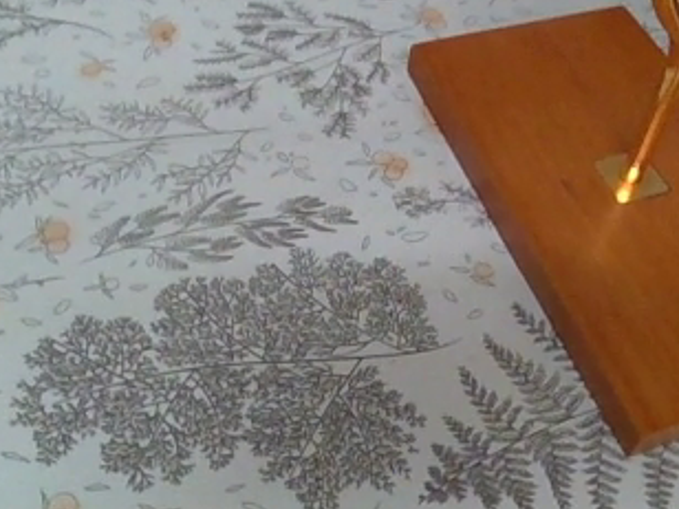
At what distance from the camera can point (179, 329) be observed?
0.33 meters

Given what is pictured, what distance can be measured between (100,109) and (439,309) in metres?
0.18

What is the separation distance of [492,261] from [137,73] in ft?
0.63

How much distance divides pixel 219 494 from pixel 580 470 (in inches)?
4.95

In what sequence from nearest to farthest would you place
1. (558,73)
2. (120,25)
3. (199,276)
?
(199,276) < (558,73) < (120,25)

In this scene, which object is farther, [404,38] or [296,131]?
[404,38]

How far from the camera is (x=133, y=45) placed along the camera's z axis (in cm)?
42.3

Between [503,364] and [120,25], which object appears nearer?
[503,364]

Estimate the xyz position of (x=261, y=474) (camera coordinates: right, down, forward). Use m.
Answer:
(-0.027, 0.075, 0.299)

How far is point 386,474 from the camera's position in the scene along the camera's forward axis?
0.988 feet

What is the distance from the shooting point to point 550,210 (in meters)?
0.35

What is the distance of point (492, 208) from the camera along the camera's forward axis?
14.36 inches

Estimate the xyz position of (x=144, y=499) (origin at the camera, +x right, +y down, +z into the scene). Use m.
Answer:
(-0.065, 0.081, 0.292)

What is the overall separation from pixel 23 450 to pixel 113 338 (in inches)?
1.99

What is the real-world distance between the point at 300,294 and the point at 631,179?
0.15 meters

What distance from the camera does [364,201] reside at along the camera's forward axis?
14.68 inches

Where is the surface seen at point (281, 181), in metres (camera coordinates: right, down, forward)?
(-0.025, -0.032, 0.376)

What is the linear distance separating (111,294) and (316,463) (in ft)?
0.35

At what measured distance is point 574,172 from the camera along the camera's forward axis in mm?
365

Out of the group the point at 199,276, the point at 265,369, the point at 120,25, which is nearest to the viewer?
the point at 265,369

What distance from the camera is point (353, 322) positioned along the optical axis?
0.34m

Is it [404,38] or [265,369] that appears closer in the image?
[265,369]

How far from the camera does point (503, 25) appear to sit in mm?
447
